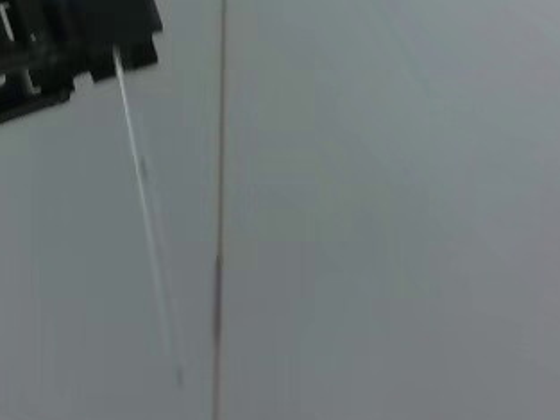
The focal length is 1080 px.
Query: Quick one: the surface at (328, 174) or the surface at (77, 120), which is farther out from the camera?
Result: surface at (77, 120)
Query: Please compute the straight-line distance between the surface at (265, 370) and the surface at (101, 383). Answer in m. Leave out the unit.
Result: 0.148
Query: From this vantage point, how far off is the surface at (415, 42) (m)? Leave out the unit.
Result: 0.542
Query: How far does the surface at (101, 383) lie from the point of view of this shot (m)? Leave out the unit.
Result: 0.706
Query: Which of the surface at (466, 86) or the surface at (265, 370) is the shorter distance from the camera?
Result: surface at (466, 86)
